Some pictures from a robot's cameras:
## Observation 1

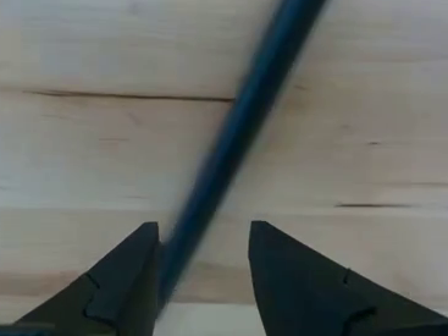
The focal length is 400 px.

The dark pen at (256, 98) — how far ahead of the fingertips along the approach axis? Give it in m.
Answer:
0.009 meters.
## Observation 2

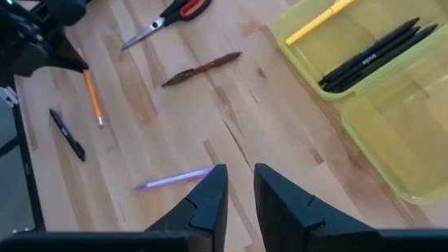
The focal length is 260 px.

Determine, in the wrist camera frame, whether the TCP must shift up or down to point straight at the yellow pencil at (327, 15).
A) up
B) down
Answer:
A
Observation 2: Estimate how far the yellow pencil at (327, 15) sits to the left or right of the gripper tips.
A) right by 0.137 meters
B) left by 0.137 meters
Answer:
A
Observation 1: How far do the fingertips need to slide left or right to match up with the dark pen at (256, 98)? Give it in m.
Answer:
Right by 0.011 meters.
